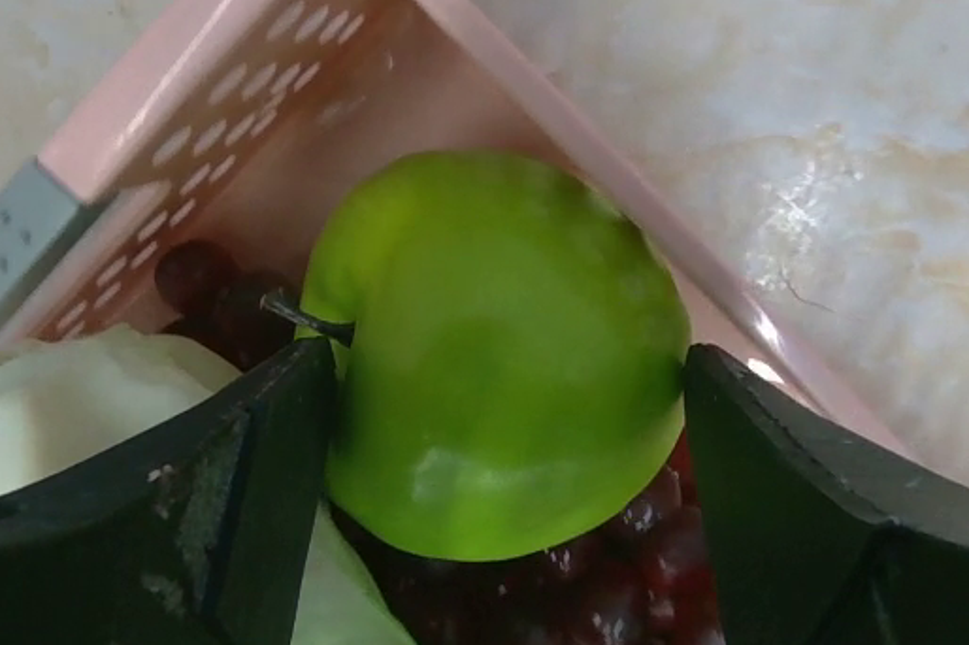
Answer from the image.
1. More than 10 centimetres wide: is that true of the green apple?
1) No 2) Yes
1) No
